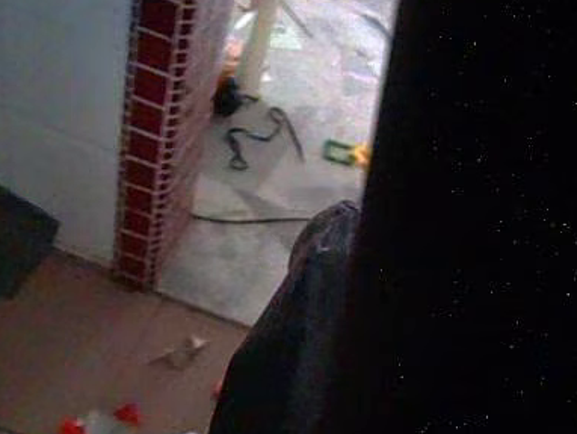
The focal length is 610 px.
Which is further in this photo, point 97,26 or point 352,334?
point 97,26

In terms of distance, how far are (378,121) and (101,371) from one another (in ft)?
3.114

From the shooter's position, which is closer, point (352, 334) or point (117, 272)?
point (352, 334)

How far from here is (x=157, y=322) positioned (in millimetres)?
1006

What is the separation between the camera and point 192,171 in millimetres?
1010

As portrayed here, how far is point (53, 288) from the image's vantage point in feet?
3.314

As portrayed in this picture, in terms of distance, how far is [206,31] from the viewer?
0.771 m

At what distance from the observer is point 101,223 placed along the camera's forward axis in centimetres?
98.7

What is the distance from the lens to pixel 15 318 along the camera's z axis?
3.154 ft

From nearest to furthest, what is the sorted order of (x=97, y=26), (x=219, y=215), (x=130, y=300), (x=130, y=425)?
(x=97, y=26) → (x=130, y=425) → (x=130, y=300) → (x=219, y=215)

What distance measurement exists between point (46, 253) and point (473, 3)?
1070 millimetres

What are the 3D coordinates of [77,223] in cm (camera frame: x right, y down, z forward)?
(-32.5, 0.8, 100.7)

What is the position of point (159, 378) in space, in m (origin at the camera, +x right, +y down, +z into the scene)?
(-0.186, 0.236, 0.944)

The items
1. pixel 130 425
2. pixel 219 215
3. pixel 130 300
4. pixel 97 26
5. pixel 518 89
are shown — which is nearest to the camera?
pixel 518 89

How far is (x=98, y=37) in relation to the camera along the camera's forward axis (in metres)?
0.758

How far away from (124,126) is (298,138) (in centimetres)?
64.2

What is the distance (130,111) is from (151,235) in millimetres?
216

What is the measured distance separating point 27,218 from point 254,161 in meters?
0.477

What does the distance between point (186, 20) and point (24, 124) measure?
1.100ft

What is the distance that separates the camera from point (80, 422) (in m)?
0.861

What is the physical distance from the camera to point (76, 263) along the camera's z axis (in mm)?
1050

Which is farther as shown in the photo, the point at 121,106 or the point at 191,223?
the point at 191,223

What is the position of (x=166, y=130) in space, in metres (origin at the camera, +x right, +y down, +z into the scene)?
(-0.153, -0.111, 0.808)
